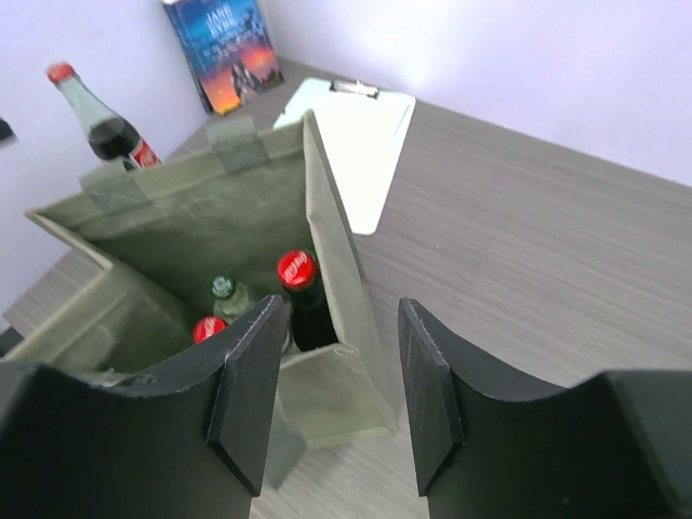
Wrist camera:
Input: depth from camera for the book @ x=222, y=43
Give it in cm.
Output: Approx. 74.4 centimeters.
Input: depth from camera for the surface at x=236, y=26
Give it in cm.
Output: Approx. 74.4 centimeters.
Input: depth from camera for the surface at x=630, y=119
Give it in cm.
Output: Approx. 57.9 centimeters.
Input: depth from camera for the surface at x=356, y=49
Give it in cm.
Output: Approx. 76.2 centimeters.
